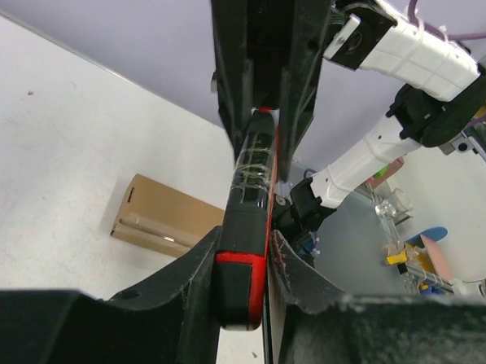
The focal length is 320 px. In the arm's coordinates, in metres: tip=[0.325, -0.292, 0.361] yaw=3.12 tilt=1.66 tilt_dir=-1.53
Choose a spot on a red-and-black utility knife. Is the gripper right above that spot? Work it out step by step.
Red-and-black utility knife: pixel (239, 265)
Spot straight below the gripper: (246, 235)
Gap right in the picture ~ -0.012 m
Gap up in the picture ~ -0.030 m
Picture right, in the arm's axes = (cos(yaw), sin(yaw)) = (cos(3.12), sin(3.12)) = (-1.000, 0.022)
Picture up, in the arm's axes = (-sin(yaw), cos(yaw)) = (-0.022, -1.000)
Move = gap right * picture right + gap up * picture up = -0.012 * (-1.000, 0.022) + (-0.030) * (-0.022, -1.000) = (0.013, 0.030) m
Target = tip + move = (0.325, -0.292) + (0.013, 0.030) = (0.338, -0.262) m
Length of the move = sqrt(0.013**2 + 0.030**2) = 0.033 m
Lined up (within 0.02 m)? 0.033 >= 0.02, so no
